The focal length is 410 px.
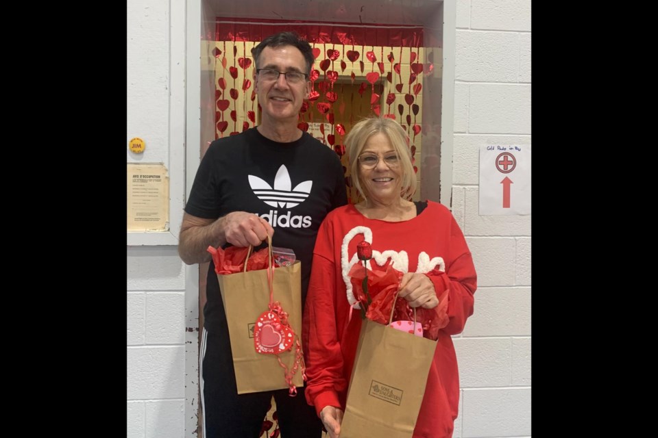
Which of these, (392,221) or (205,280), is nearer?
(392,221)

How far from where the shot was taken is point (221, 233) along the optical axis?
126cm

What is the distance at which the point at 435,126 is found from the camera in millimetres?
1848

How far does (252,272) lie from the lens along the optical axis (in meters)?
1.19

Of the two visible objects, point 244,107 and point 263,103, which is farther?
point 244,107

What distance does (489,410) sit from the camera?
189 cm

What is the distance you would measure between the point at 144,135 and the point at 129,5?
537mm

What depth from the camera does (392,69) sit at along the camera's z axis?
1.90 metres

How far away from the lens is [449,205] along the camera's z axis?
72.1 inches

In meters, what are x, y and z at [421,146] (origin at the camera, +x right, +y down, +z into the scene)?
(0.44, -0.35, 1.96)

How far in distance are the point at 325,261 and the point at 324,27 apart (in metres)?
1.18

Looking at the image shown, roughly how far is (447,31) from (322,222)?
1072 millimetres

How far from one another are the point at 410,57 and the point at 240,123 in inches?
33.5

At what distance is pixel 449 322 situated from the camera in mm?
1264

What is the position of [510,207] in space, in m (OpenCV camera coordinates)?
(0.83, -0.05, 1.87)

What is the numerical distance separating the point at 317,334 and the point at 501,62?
57.3 inches

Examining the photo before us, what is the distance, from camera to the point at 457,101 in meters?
1.83

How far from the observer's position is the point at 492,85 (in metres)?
1.85

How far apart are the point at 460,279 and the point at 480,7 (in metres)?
1.26

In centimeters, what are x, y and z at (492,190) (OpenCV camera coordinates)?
(74, -13, 185)

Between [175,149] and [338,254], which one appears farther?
[175,149]
